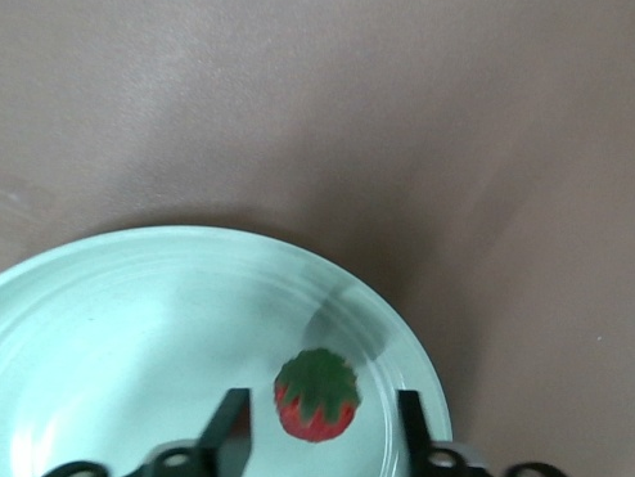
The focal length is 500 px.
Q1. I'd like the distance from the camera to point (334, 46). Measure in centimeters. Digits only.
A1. 18.3

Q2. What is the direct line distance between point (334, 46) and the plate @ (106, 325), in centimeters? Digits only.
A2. 13.3

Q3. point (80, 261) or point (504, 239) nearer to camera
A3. point (80, 261)

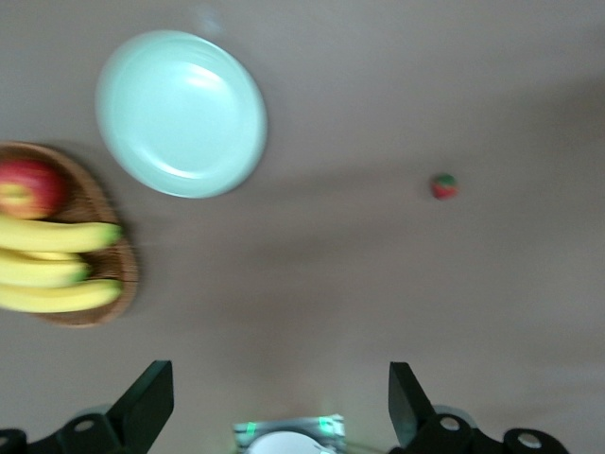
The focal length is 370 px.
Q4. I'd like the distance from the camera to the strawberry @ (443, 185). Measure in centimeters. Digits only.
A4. 50.3

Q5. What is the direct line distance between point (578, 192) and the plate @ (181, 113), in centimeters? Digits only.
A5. 55.6

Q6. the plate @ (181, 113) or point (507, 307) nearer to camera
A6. plate @ (181, 113)

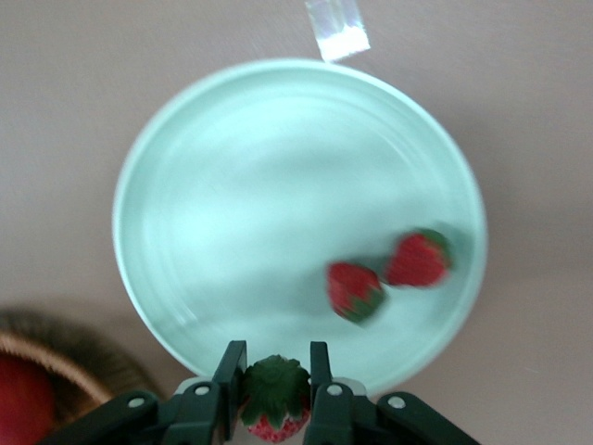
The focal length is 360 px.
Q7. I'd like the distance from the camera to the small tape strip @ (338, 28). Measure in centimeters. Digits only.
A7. 18.2

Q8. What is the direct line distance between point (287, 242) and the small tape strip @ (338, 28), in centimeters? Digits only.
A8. 11.8

